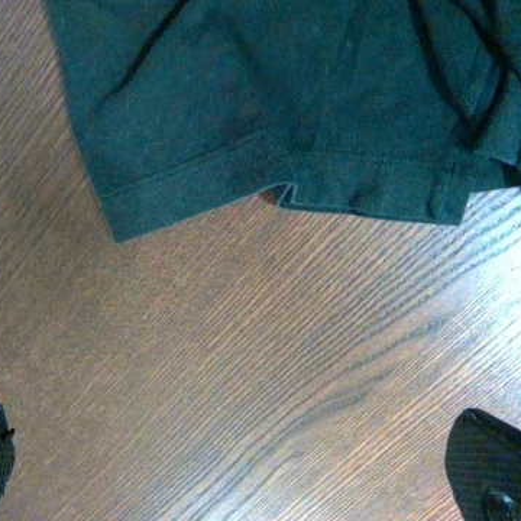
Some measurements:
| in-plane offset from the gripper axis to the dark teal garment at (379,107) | 6.2 centimetres right / 4.7 centimetres up |
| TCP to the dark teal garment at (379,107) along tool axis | 13.4 centimetres |
